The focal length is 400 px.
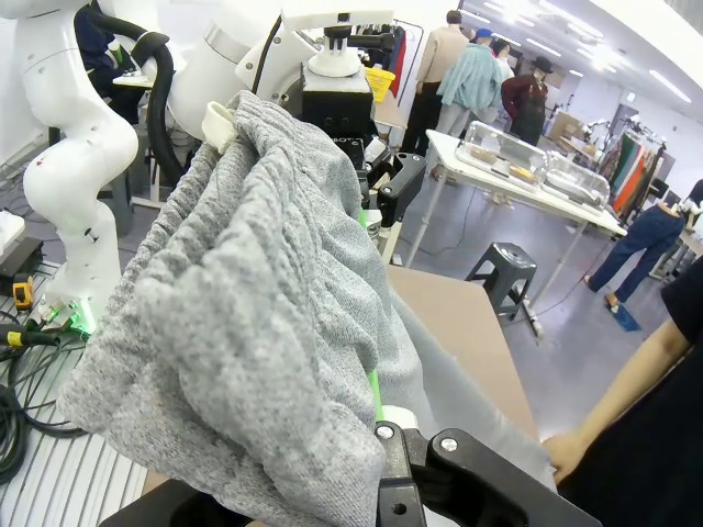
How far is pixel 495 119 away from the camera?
3.639 m

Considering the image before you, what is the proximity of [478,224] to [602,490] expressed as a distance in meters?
3.178

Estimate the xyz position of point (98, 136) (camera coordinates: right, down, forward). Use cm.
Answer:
(-41.0, -22.1, 52.8)

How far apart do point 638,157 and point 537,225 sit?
5.041 feet

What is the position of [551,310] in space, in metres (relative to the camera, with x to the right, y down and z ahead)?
(1.450, 0.266, 2.633)

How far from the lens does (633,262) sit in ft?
11.980

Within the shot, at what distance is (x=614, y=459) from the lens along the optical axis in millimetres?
468

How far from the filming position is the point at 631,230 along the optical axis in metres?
2.587

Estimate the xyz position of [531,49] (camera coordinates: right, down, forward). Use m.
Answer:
(2.626, -3.269, 4.779)

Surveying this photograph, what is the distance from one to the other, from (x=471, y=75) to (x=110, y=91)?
2982mm

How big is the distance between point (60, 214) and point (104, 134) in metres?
0.150

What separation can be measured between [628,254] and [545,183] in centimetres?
144.2

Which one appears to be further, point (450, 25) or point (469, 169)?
point (450, 25)

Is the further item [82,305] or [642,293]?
[642,293]

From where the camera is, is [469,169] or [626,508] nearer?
[626,508]

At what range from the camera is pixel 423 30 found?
3.599 metres

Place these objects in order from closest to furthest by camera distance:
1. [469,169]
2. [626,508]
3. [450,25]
[626,508] < [469,169] < [450,25]

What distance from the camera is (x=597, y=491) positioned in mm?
471

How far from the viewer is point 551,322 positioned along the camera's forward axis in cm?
250.4

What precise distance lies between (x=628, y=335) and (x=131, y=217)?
3.661 metres

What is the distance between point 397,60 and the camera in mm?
3600

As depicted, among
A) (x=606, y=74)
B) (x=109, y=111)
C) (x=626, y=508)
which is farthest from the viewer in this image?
(x=606, y=74)

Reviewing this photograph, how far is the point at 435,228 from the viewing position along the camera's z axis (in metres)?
3.142
